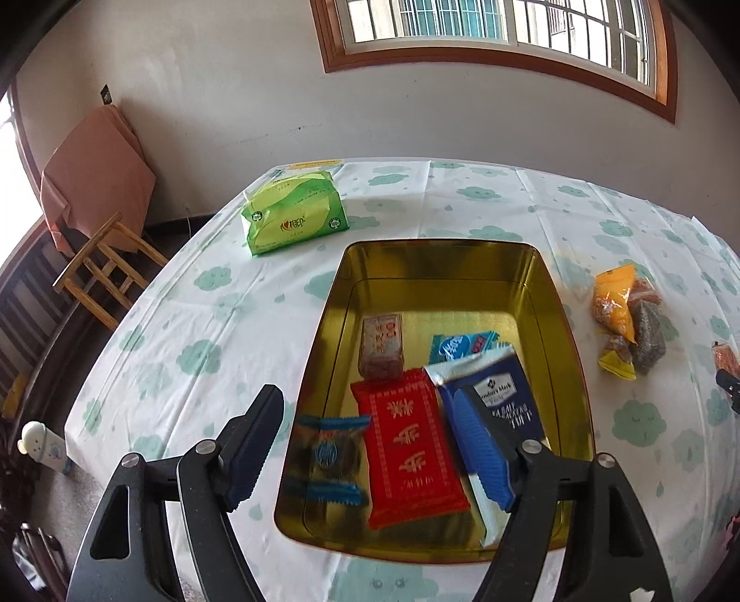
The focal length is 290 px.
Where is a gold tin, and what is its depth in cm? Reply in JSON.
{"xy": [444, 264], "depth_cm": 25.6}
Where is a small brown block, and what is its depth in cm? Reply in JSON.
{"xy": [382, 348], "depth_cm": 20.0}
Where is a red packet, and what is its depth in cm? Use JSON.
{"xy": [407, 449], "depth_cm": 16.5}
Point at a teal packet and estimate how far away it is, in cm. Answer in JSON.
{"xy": [463, 347], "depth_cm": 18.4}
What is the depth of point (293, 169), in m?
0.569
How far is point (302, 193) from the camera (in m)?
0.326
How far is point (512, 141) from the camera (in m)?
0.873
